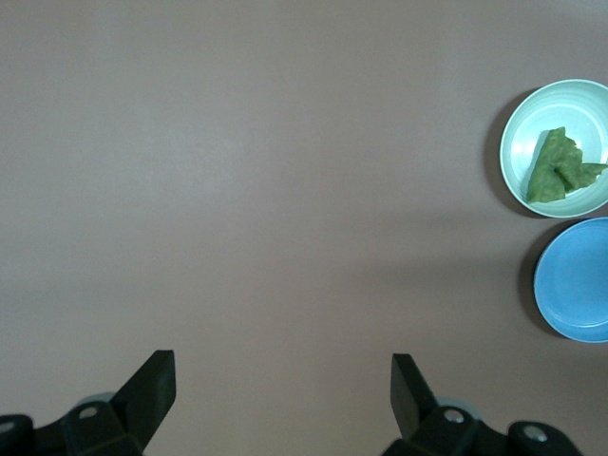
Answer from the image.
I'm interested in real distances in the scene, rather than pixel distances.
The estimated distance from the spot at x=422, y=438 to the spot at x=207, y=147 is 533 mm.
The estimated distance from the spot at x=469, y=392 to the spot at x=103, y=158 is 702 mm.
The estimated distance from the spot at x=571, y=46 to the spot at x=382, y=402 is 621 mm.
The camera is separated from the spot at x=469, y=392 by 609 mm.
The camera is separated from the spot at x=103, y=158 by 566 mm.
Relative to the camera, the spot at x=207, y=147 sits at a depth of 562 mm.
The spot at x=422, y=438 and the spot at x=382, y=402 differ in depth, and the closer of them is the spot at x=422, y=438.
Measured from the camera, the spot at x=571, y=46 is 537 mm away.
